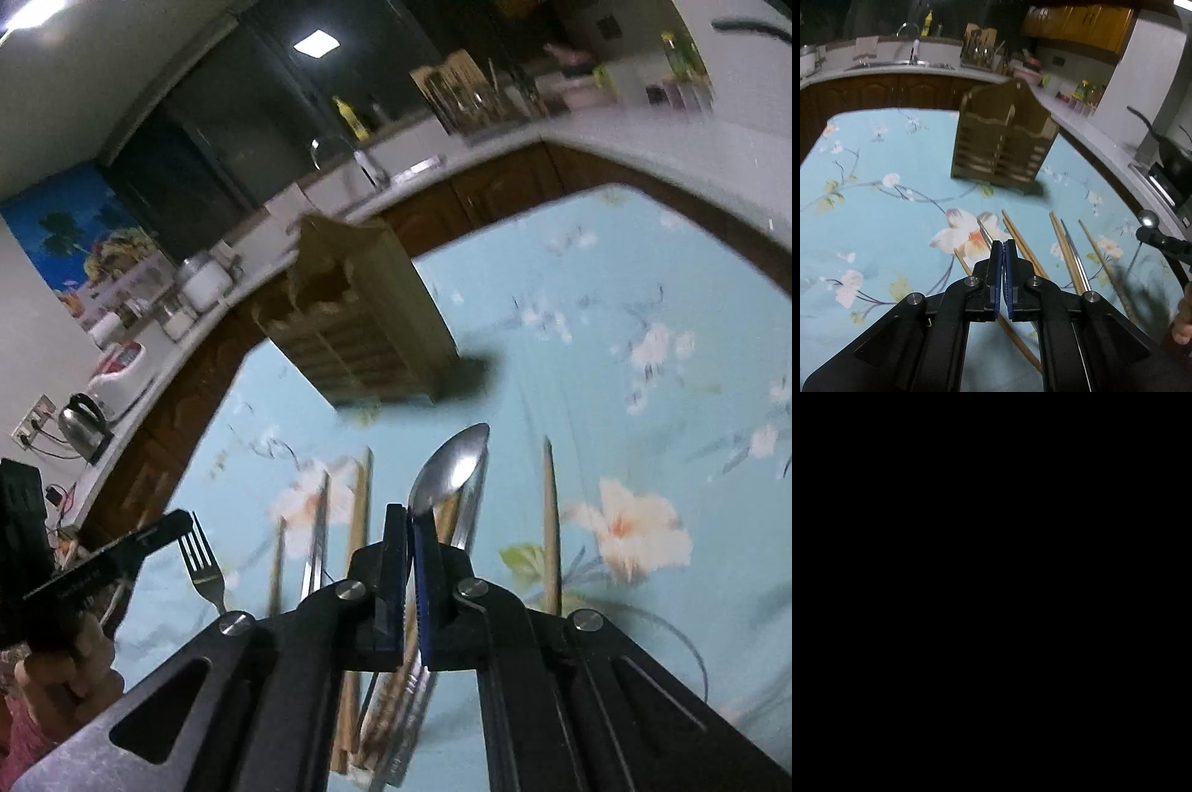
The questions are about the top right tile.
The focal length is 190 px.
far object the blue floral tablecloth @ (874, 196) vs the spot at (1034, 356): The blue floral tablecloth @ (874, 196)
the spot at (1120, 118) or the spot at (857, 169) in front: The spot at (857, 169)
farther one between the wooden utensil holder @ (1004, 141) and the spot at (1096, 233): The spot at (1096, 233)
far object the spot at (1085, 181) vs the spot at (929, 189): The spot at (1085, 181)
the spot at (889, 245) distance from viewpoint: 0.193 meters
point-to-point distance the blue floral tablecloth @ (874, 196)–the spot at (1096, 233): 0.389 meters
